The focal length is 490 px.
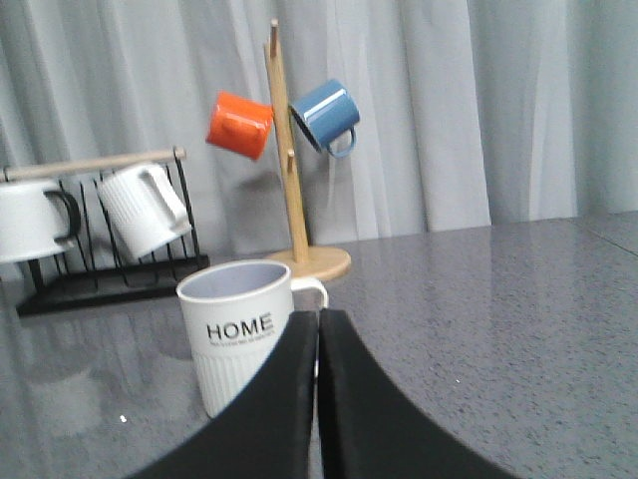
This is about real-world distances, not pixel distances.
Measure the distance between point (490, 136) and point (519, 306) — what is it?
1.124 ft

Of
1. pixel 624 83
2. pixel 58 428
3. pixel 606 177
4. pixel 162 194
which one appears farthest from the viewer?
pixel 606 177

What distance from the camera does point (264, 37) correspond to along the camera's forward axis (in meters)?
0.727

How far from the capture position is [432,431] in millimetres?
64

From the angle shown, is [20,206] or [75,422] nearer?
[75,422]

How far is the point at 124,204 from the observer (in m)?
0.609

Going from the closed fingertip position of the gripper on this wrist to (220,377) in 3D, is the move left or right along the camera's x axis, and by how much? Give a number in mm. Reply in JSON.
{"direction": "left", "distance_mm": 69}

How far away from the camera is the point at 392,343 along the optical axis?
441mm

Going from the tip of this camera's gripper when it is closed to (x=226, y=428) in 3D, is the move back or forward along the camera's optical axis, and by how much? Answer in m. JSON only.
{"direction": "back", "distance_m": 0.048}

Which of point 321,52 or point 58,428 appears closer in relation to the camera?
point 58,428

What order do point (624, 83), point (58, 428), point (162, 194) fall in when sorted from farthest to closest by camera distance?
1. point (624, 83)
2. point (162, 194)
3. point (58, 428)

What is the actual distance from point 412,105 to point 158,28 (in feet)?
1.309

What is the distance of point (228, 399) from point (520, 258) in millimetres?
415

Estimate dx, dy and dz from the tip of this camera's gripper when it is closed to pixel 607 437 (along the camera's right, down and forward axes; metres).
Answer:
(0.171, 0.093, 0.178)

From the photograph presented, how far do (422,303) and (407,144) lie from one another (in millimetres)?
313

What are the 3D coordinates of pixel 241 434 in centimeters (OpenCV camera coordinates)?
(-1.0, 2.8, 6.7)

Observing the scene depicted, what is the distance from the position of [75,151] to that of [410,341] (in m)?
0.623

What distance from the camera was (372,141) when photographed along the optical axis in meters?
0.735

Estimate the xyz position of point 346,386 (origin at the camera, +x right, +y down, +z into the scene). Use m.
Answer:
(0.005, 0.025, 0.078)

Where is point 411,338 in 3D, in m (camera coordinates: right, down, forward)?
(0.086, 0.100, 0.445)

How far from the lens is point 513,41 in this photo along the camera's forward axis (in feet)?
2.255

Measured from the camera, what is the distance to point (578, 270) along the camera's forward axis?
550mm

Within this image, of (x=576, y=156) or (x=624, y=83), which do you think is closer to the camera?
(x=624, y=83)

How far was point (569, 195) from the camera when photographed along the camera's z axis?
29.46 inches

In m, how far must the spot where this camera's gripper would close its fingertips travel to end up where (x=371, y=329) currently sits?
0.366

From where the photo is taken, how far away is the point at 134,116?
75.7 centimetres

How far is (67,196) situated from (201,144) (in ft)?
0.734
